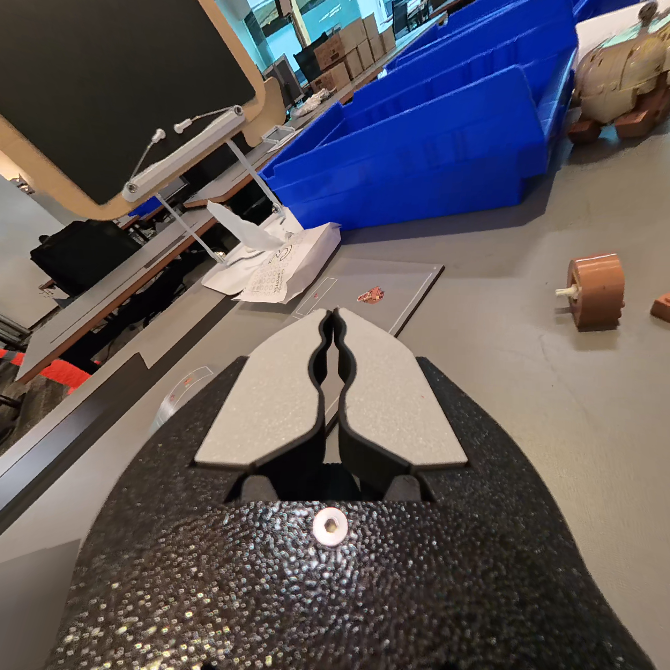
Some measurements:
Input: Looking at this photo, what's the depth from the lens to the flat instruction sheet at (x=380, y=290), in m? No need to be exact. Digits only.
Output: 0.26
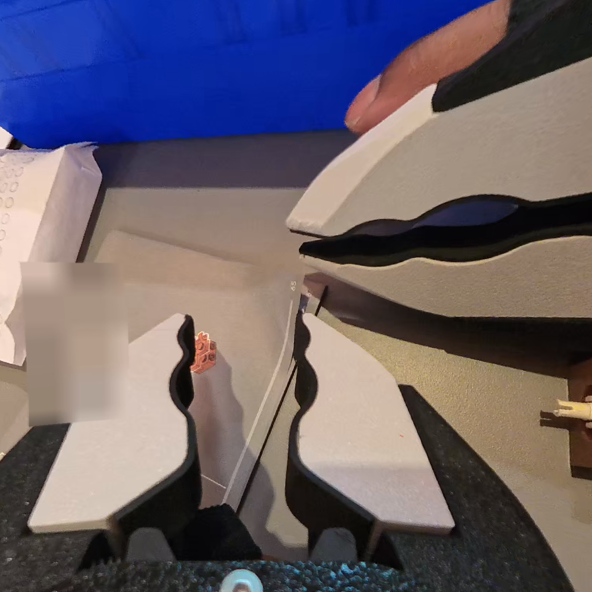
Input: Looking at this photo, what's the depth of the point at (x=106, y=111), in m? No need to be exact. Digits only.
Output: 0.20
